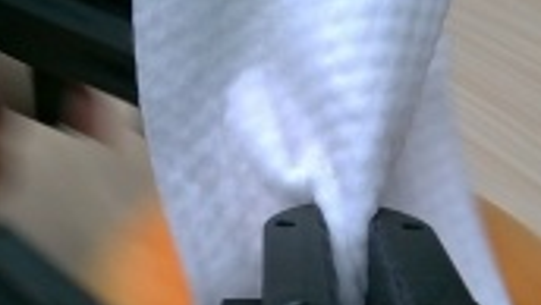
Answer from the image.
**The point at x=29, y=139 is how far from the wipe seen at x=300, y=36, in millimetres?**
The direct distance between the wipe seen at x=300, y=36 and the point at x=29, y=139 works out to 258 mm.

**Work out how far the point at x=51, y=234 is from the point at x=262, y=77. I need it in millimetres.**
Going straight from the point at x=51, y=234 to the point at x=262, y=77 covers 202 mm.

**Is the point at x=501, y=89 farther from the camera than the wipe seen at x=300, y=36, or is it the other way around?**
When the point at x=501, y=89 and the wipe seen at x=300, y=36 are compared by camera distance, the farther is the point at x=501, y=89.

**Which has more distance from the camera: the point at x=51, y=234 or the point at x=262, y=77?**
In this photo, of the point at x=262, y=77 and the point at x=51, y=234, the more distant one is the point at x=51, y=234.

